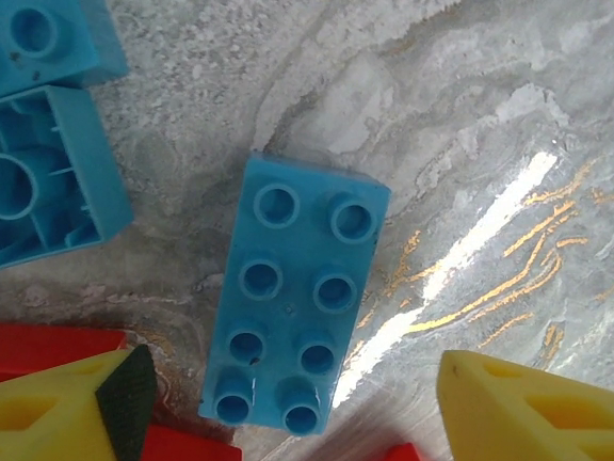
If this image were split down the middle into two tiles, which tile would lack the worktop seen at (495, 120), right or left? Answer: left
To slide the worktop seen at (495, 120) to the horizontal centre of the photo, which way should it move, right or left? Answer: left
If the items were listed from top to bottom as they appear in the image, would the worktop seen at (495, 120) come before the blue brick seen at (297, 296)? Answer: yes
